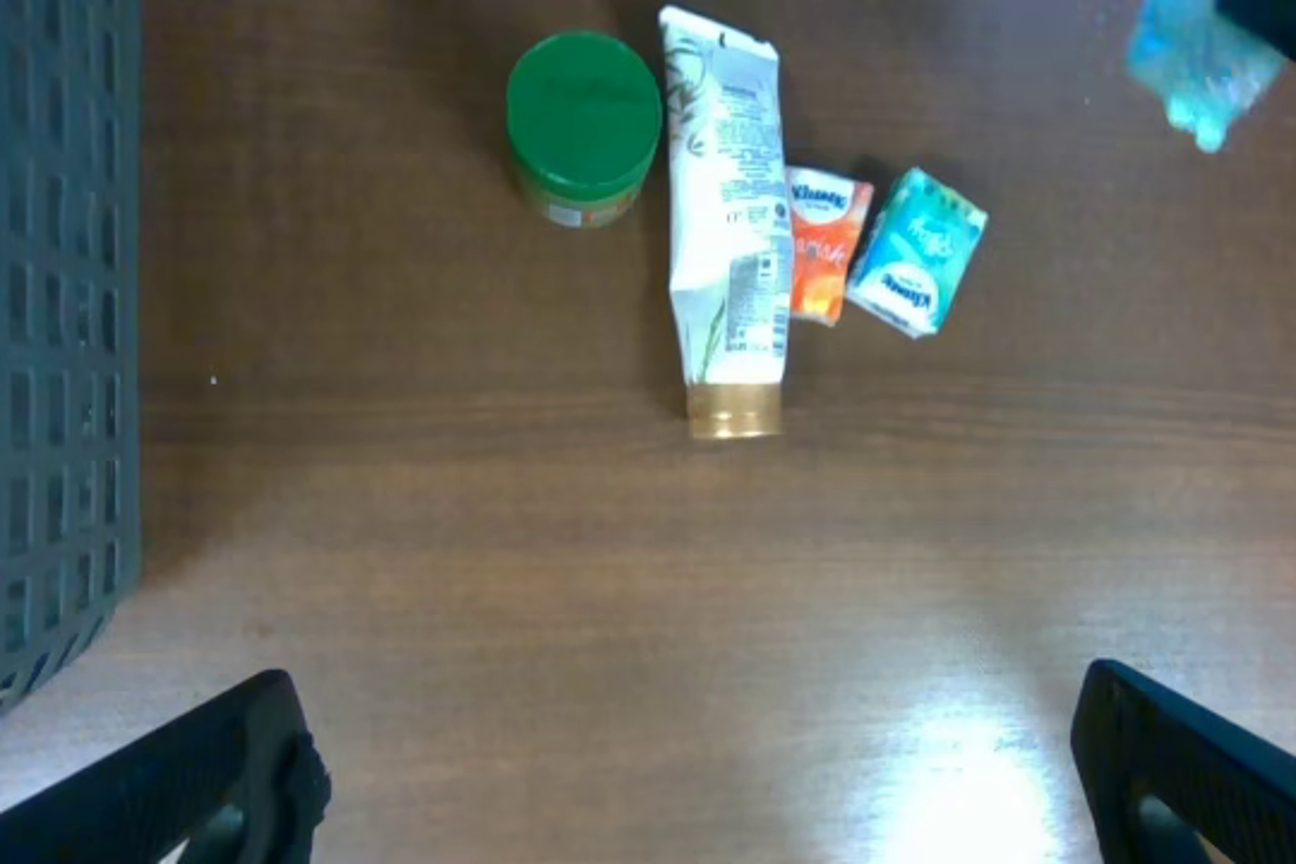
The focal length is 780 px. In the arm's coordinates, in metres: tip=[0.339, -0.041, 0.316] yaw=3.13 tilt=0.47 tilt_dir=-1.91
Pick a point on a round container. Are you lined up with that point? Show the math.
Round container: pixel (584, 94)
Where the gripper would land: (594, 490)
Offset right in the image ≈ -0.009 m
Offset up in the image ≈ 0.174 m
Image right, in the arm's axes = (cos(yaw), sin(yaw)) = (cos(3.13), sin(3.13)) = (-1.000, 0.012)
Image up, in the arm's axes = (-sin(yaw), cos(yaw)) = (-0.012, -1.000)
Move = offset right × image right + offset up × image up = -0.009 × (-1.000, 0.012) + 0.174 × (-0.012, -1.000) = (0.007, -0.174) m
Target = tip + move = (0.339, -0.041) + (0.007, -0.174) = (0.346, -0.215) m
Distance to move = √(0.007² + (-0.174)²) = 0.174 m
Lined up (within 0.02 m)? 0.174 ≥ 0.02, so no
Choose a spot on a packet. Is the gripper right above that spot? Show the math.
Packet: pixel (930, 224)
Where the gripper would land: (594, 490)
Offset right in the image ≈ 0.173 m
Offset up in the image ≈ 0.143 m
Image right, in the arm's axes = (cos(yaw), sin(yaw)) = (cos(3.13), sin(3.13)) = (-1.000, 0.012)
Image up, in the arm's axes = (-sin(yaw), cos(yaw)) = (-0.012, -1.000)
Move = offset right × image right + offset up × image up = 0.173 × (-1.000, 0.012) + 0.143 × (-0.012, -1.000) = (-0.175, -0.141) m
Target = tip + move = (0.339, -0.041) + (-0.175, -0.141) = (0.164, -0.182) m
Distance to move = √((-0.175)² + (-0.141)²) = 0.225 m
Lined up (within 0.02 m)? 0.225 ≥ 0.02, so no
